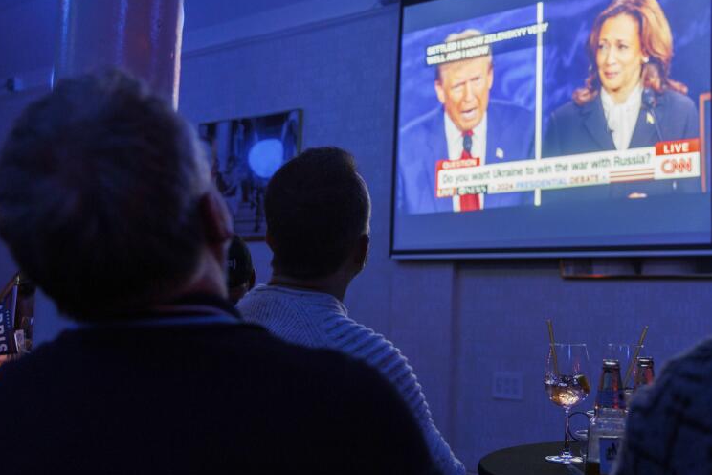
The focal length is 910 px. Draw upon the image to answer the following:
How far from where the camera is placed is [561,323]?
400 centimetres

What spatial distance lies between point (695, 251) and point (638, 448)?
9.33ft

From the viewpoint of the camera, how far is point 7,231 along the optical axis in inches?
36.3

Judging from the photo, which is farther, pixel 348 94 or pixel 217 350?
pixel 348 94

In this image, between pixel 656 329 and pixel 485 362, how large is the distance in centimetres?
91

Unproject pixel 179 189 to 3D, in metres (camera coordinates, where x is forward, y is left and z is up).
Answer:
(0.90, 0.17, 0.05)

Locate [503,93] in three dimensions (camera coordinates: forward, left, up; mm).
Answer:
(4203, -692, 674)

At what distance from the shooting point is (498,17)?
4.26 m

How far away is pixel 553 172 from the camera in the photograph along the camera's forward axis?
156 inches

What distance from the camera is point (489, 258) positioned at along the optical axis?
420cm

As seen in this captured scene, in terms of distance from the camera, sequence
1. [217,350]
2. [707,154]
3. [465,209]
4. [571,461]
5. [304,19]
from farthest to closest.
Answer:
[304,19] > [465,209] > [707,154] > [571,461] > [217,350]

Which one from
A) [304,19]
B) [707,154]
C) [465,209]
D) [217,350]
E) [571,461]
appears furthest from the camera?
[304,19]

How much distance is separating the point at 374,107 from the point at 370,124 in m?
0.09

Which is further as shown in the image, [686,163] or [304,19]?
[304,19]

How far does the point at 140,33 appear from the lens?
2.06m

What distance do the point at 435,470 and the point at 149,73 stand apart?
4.60 feet

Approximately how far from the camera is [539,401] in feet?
13.3

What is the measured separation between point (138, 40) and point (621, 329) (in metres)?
2.50

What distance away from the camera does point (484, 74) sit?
14.1 ft

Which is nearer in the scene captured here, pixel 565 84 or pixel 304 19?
pixel 565 84

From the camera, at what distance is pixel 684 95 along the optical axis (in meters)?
3.55

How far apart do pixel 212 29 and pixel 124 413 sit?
528 centimetres

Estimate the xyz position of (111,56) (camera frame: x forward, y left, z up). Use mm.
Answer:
(2036, 534, 397)
